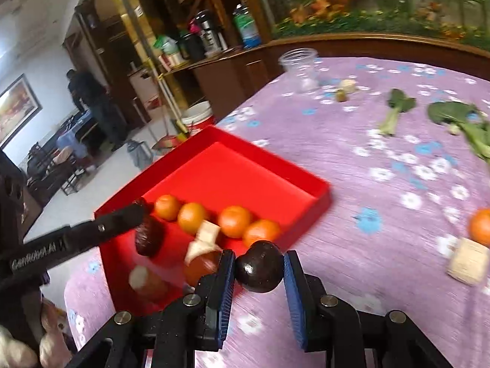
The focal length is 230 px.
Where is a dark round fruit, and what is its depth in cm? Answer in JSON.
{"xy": [260, 267], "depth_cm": 11.0}
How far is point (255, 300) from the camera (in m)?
0.181
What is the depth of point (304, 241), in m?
0.208
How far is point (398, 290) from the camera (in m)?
0.145
